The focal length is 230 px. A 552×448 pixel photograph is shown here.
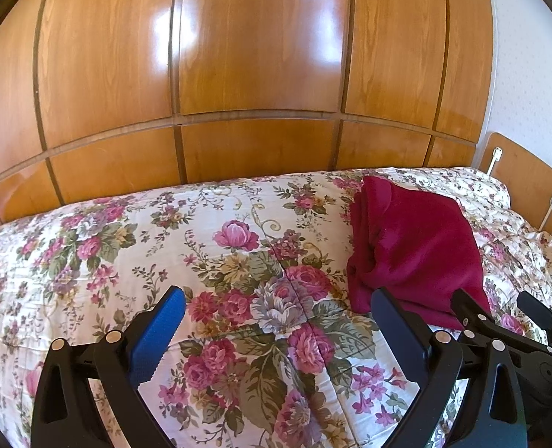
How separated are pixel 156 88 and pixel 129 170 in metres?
0.206

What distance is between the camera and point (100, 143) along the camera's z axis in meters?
0.395

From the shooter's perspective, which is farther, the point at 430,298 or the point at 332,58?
the point at 332,58

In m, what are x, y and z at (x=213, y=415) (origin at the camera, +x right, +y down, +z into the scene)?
(-0.053, 0.162, 0.140)

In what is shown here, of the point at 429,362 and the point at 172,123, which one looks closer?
the point at 429,362

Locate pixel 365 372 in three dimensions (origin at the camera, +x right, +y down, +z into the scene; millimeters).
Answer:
(86, 144, 176)

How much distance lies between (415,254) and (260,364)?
7.86 inches

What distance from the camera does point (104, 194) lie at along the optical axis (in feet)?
1.532

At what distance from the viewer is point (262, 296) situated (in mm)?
251

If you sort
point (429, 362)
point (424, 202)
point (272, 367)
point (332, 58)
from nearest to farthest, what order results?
point (429, 362)
point (272, 367)
point (424, 202)
point (332, 58)

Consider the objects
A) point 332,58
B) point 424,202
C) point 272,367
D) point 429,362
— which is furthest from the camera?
point 332,58

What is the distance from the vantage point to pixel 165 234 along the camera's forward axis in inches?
12.76

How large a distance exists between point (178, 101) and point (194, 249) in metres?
0.324

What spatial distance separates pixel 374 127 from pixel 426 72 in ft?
0.907

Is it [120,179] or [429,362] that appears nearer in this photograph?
[429,362]

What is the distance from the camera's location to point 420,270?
0.211m

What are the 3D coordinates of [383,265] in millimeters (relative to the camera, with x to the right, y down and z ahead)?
(105, 41, 206)

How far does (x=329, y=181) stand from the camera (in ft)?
1.584

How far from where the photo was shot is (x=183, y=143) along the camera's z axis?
463mm

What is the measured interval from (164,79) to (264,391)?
538mm

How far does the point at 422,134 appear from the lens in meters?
0.607

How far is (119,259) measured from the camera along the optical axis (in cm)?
28.0

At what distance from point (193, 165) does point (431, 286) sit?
51.0 centimetres
